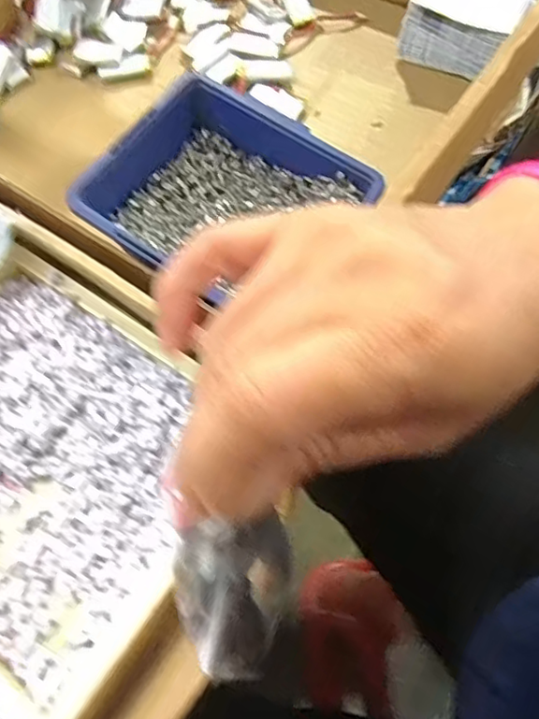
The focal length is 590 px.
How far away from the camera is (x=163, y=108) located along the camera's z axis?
334 millimetres

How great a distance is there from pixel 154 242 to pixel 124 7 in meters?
0.260

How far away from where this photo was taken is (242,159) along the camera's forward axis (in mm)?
360

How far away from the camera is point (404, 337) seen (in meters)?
0.130

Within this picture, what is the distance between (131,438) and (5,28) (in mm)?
357

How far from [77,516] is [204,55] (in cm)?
34.2

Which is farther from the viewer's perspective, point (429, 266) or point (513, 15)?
point (513, 15)

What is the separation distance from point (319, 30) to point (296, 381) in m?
0.430

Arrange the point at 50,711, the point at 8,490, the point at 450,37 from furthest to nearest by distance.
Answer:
the point at 450,37
the point at 8,490
the point at 50,711

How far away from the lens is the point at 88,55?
0.425 metres

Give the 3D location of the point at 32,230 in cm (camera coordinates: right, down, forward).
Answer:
(-13.0, -7.1, 31.1)

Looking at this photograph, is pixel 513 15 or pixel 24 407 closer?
pixel 24 407

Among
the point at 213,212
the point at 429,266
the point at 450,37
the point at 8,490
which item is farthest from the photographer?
the point at 450,37

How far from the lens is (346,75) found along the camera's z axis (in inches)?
17.21

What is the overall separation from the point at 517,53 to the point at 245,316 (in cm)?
32.9

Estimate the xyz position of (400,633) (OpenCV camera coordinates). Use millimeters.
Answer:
(112, 236, 553)

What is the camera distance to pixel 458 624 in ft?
1.567

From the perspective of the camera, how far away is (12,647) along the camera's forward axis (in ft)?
0.872

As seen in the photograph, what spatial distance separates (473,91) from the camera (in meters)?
0.355

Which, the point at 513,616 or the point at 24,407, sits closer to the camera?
the point at 24,407

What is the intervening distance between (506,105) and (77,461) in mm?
365

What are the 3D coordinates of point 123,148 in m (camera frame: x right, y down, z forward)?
(-0.084, -0.121, 0.324)

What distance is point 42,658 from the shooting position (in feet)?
0.873
